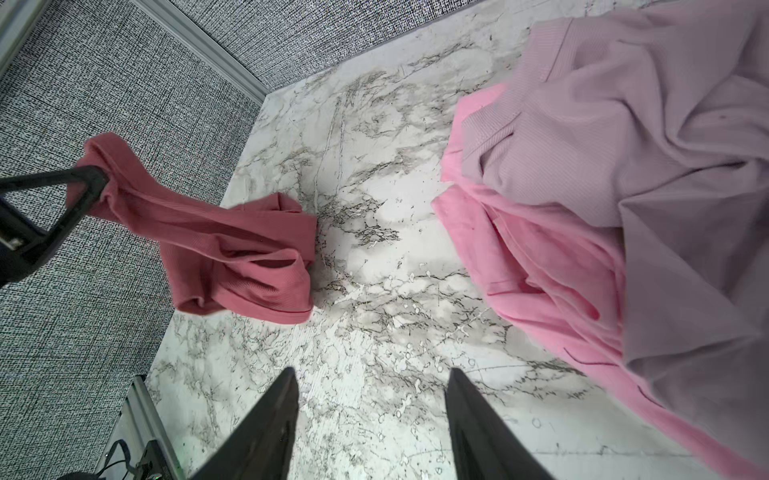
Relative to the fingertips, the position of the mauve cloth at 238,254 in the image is higher.
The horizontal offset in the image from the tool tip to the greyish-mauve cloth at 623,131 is 0.134m right.
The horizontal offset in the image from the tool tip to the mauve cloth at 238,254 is 0.140m left.
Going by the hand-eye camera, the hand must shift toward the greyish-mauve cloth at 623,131 up.
